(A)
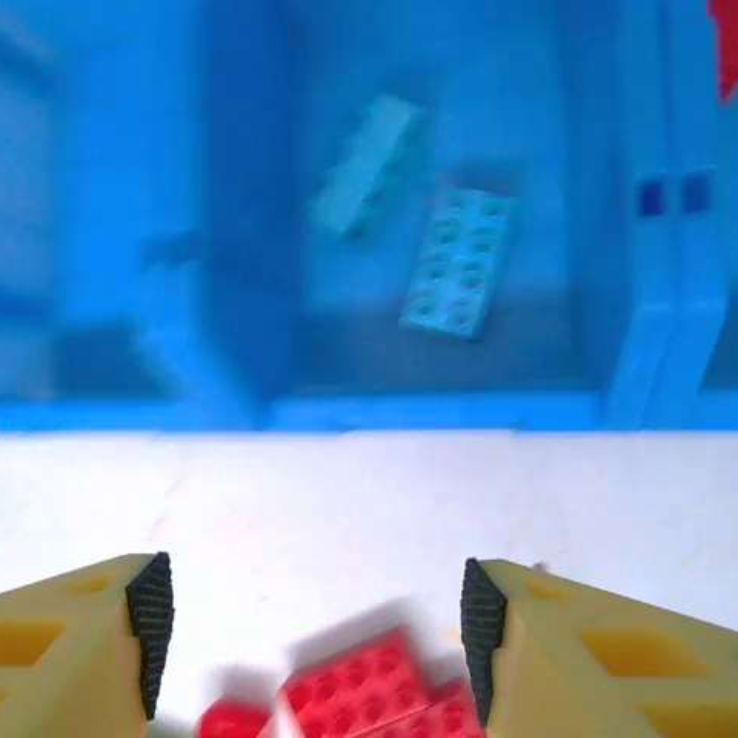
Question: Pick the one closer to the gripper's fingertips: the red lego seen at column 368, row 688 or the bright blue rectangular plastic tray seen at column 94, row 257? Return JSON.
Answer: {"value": "red lego"}

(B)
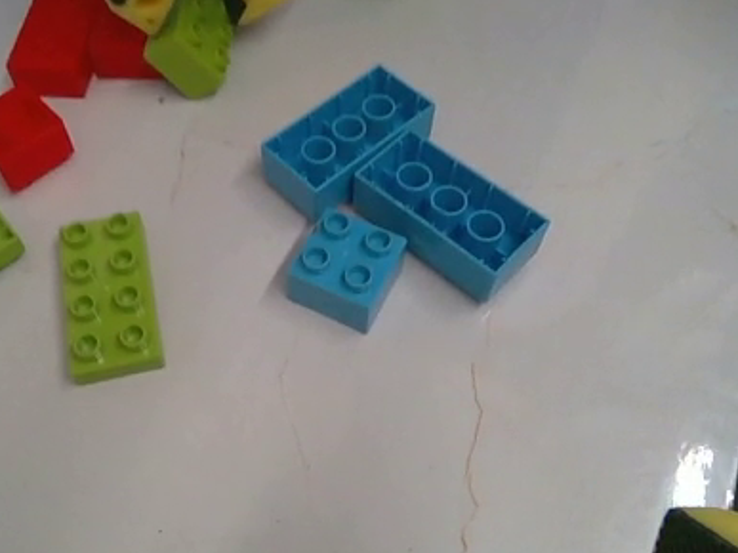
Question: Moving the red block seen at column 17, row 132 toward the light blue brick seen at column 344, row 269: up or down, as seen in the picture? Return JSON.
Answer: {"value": "down"}

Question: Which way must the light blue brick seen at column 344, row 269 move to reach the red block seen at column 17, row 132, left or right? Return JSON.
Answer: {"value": "left"}

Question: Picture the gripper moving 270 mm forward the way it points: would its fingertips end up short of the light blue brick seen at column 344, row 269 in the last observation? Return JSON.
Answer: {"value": false}

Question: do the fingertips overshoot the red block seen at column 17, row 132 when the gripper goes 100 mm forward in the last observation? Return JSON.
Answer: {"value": false}

